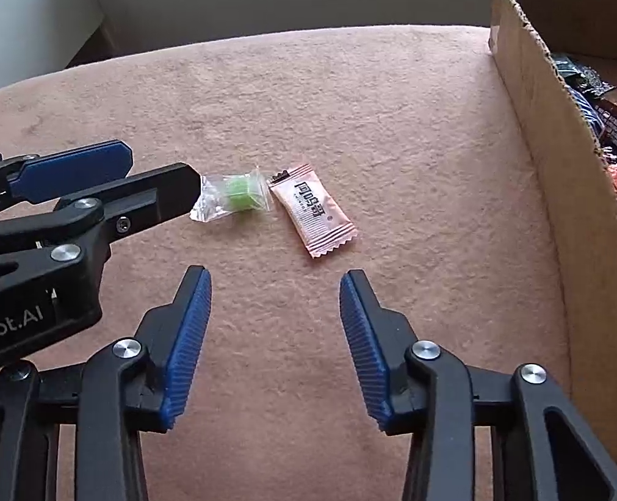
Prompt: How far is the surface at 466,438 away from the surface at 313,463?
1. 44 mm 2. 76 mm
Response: 2.

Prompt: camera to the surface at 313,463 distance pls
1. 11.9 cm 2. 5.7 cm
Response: 1.

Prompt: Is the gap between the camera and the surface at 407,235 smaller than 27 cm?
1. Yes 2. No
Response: 1.

